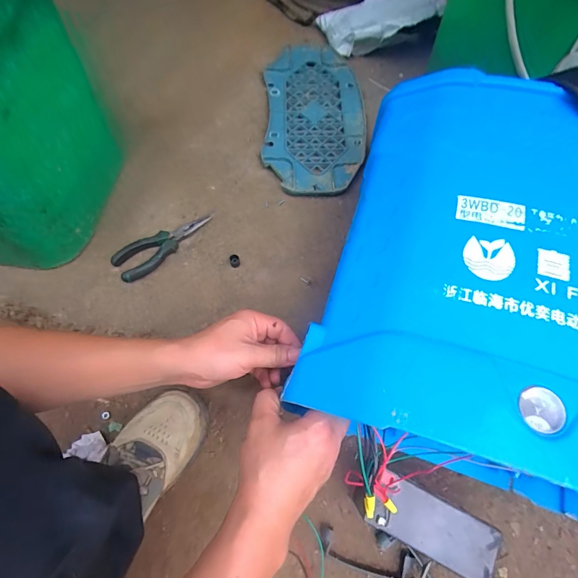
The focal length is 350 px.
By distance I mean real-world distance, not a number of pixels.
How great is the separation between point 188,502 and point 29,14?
66.0cm

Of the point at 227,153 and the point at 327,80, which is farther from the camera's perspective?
the point at 327,80

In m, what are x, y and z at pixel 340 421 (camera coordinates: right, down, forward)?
(0.047, 0.121, 0.318)

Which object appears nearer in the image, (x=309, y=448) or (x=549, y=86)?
(x=309, y=448)

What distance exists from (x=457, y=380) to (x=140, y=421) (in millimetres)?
429

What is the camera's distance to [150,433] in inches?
18.98

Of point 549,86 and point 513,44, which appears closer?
point 549,86

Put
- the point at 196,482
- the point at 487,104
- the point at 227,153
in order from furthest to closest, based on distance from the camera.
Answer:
the point at 227,153 → the point at 196,482 → the point at 487,104

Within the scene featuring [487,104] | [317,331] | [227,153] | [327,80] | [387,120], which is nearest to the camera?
[317,331]

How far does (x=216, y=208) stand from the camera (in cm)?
55.3

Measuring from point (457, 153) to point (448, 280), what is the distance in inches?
5.99

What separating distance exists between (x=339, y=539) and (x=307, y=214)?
1.546 ft

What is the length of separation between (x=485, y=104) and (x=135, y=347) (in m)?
0.450

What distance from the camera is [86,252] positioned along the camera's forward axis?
524 millimetres

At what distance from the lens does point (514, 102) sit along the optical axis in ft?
1.256

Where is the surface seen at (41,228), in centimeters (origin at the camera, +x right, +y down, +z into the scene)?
(-32.6, -7.9, 45.7)

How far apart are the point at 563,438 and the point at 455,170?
256 mm

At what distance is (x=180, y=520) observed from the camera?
500 mm

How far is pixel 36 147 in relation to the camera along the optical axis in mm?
418

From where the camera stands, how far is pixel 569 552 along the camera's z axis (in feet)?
1.565

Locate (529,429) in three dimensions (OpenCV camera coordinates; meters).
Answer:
(0.176, 0.103, 0.253)

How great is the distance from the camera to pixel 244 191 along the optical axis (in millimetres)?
570

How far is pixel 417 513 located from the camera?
0.408 m
